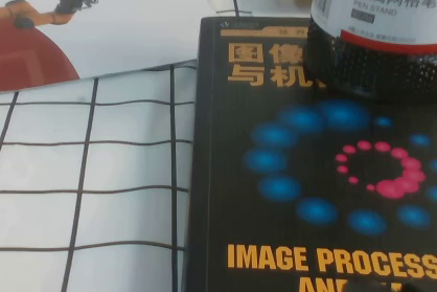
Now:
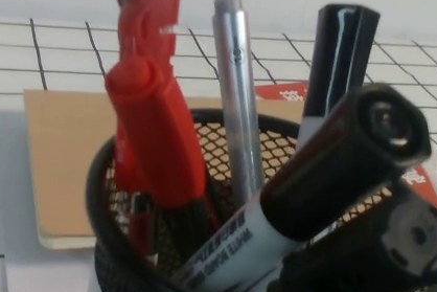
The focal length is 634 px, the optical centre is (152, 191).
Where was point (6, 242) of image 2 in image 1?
[252, 4]
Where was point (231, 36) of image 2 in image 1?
out of view
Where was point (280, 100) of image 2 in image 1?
out of view
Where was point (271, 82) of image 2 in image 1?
out of view
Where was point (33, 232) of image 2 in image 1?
[270, 0]
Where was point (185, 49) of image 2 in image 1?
out of view
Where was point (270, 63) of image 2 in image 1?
out of view
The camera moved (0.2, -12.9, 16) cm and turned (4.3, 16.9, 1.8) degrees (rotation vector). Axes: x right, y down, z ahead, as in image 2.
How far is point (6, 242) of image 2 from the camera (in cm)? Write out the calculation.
Same point in image 1: (252, 4)
Lens distortion: small
Without the rotation = (252, 4) rotated by (-4.3, -16.9, -1.8) degrees = (58, 55)
Parallax in y = 55 - 242 = -187 px
Pixels from centre = 55 - 191 = -136 px
Depth = (focal length * move down - pixels from centre * move ahead) / parallax = (634 * (-12.9) - (-136) * 16) / (-187) = (-8178.6 - (-2176)) / (-187) = -6002.6 / (-187) = 32.1 cm
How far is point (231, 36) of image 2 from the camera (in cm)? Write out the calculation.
Same point in image 1: out of view, so can't triangulate
Depth by eye ~ 17.7 cm
